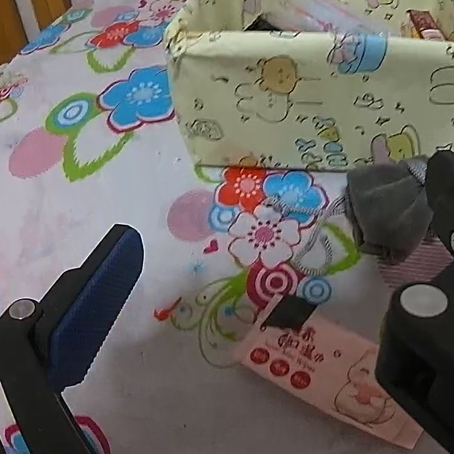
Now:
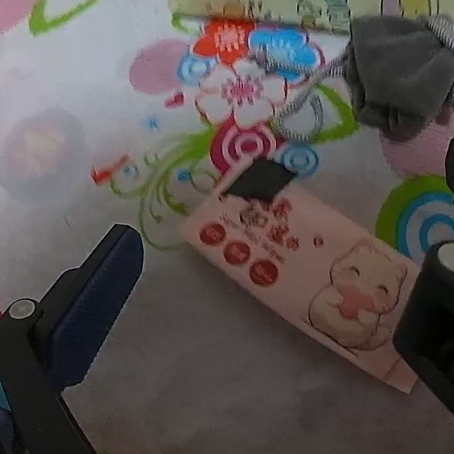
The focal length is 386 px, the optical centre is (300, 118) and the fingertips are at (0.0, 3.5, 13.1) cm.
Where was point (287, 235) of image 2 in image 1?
[314, 352]
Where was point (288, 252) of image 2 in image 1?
[316, 364]
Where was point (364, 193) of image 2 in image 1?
[368, 311]
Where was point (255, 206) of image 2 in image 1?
[289, 333]
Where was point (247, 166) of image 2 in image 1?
[278, 301]
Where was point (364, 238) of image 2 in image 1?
[371, 347]
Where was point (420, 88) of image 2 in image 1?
[405, 230]
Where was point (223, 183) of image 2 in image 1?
[262, 317]
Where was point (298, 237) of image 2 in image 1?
[322, 353]
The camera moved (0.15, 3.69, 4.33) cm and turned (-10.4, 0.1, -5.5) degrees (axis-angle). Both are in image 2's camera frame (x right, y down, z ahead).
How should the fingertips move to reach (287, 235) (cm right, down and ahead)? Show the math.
Match in image 1: (314, 352)
Lens distortion: too large to triangulate
Estimated depth ≈ 11.8 cm
Right of the camera = (x - centre x) * depth / focal length = (287 - 300) * 11.8 / 386 = -0.4 cm
Down from the camera = (y - centre y) * depth / focal length = (235 - 118) * 11.8 / 386 = 3.6 cm
From the fingertips = (right, down, depth) - fingertips = (-0.4, 3.6, 11.8) - (0.0, 3.5, 13.1) = (-0.4, 0.1, -1.3) cm
Between the fingers? yes
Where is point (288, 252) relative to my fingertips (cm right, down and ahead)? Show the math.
Match in image 1: (316, 364)
Lens distortion: too large to triangulate
Estimated depth ≈ 11.5 cm
Right of the camera ≈ -0.4 cm
Down from the camera ≈ 4.2 cm
From the fingertips = (right, down, depth) - fingertips = (-0.4, 4.2, 11.5) - (0.0, 3.5, 13.1) = (-0.4, 0.7, -1.6) cm
Between the fingers? yes
